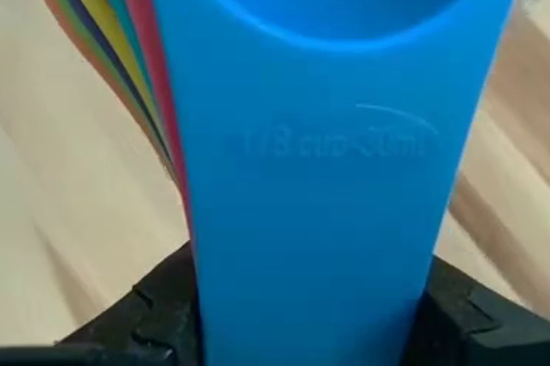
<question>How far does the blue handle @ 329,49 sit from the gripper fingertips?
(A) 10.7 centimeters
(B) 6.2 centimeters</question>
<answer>(B)</answer>
